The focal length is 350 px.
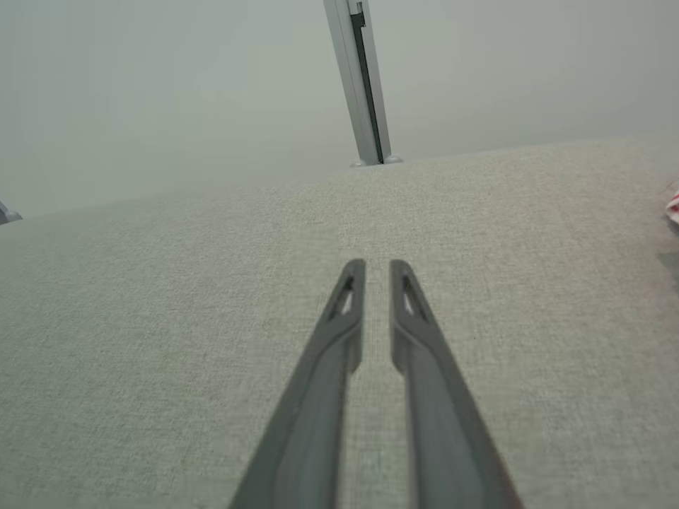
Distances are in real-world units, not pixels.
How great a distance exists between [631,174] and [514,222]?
126 millimetres

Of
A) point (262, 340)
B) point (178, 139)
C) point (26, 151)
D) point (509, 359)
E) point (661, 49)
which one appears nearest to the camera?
point (509, 359)

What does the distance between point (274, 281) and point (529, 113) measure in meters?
0.567

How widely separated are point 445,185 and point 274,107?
1.540 ft

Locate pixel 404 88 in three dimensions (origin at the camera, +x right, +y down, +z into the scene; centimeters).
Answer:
(11.4, -29.7, 59.9)

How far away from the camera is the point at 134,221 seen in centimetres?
41.5

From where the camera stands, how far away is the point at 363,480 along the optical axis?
14.2 cm

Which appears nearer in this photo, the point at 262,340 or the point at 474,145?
the point at 262,340

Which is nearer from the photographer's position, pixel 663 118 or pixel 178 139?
pixel 663 118

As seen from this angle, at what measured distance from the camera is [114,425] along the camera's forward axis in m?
0.194

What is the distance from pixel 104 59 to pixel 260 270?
66.6 centimetres

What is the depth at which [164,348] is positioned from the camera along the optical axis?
0.749 ft

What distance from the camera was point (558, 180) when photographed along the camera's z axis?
0.275m

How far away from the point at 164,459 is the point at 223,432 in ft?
0.097

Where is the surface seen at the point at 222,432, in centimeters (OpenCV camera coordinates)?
(-5.6, 8.6, 17.4)

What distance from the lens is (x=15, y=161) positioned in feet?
2.874

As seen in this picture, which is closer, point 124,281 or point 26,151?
point 124,281

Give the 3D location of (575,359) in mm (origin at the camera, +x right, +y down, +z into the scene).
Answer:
(113, 51, 153)

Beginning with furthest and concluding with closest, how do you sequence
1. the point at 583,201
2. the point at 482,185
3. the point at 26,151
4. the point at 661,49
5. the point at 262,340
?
1. the point at 26,151
2. the point at 661,49
3. the point at 482,185
4. the point at 583,201
5. the point at 262,340

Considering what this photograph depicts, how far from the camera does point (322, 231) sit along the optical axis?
0.955 ft

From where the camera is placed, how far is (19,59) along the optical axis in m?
0.700

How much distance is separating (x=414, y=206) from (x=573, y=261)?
0.131 m

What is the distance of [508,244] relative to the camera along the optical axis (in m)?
0.225
